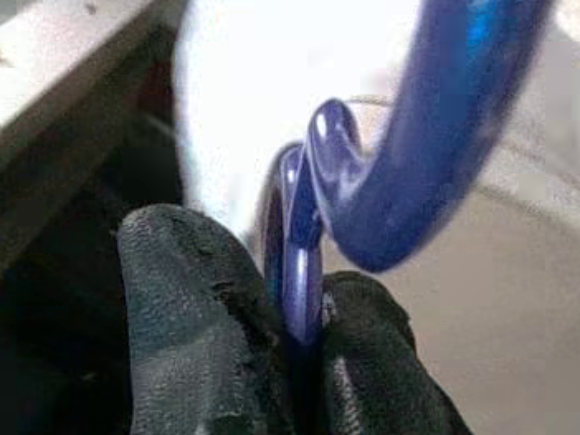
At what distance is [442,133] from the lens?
0.07 m

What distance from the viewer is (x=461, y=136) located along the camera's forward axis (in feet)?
0.21

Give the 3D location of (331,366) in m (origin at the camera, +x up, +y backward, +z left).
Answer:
(-0.015, -0.068, -0.004)

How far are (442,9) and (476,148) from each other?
14mm

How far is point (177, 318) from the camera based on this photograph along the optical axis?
0.227 ft

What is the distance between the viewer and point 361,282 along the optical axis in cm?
8.3

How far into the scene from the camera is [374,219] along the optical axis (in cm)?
6.6

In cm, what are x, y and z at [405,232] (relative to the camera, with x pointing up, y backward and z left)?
(-0.1, -6.5, -1.1)

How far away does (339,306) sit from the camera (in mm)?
77

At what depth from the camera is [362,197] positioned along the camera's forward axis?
67 millimetres

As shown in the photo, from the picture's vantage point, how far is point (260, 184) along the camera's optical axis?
0.379 ft

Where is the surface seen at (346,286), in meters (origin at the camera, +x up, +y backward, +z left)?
(-0.008, -0.081, -0.006)

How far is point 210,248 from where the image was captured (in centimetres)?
7.9

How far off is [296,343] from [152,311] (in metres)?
0.02
